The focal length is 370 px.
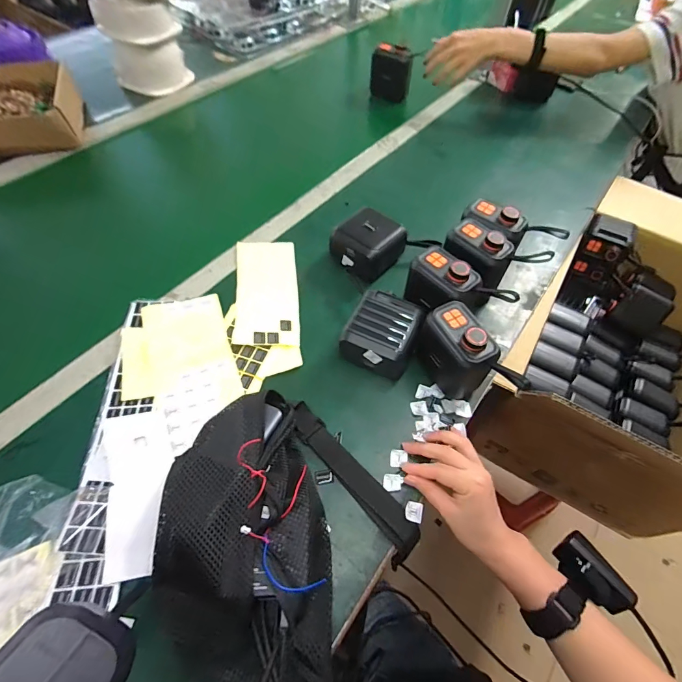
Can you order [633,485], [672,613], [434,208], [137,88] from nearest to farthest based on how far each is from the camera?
[633,485] < [434,208] < [137,88] < [672,613]

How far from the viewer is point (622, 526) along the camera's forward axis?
601 millimetres

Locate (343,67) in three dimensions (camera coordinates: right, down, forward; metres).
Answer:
(0.016, -0.870, 1.228)

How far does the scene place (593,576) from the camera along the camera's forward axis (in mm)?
315

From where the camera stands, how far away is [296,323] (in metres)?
0.507

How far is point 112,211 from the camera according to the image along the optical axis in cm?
83.4

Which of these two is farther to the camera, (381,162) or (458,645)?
(458,645)

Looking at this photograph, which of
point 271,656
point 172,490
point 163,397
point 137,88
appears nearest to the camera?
point 271,656

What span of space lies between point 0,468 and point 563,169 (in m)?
0.971

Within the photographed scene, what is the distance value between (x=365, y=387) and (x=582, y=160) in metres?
0.681

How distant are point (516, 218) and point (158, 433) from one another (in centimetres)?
52.3

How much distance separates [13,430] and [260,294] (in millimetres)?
315

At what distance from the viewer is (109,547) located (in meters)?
0.349

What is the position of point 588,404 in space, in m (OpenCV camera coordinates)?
(0.474, 0.123, 0.665)

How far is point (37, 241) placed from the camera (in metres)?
0.757

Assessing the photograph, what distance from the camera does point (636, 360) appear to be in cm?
73.6

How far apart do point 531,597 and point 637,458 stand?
28.0 centimetres

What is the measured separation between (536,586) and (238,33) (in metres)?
1.297

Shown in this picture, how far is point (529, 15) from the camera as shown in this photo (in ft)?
3.954

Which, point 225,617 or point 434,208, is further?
point 434,208

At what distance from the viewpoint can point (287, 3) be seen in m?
1.056

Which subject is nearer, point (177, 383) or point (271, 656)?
point (271, 656)

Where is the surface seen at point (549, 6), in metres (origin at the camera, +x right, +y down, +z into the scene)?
(0.686, -1.087, 1.213)
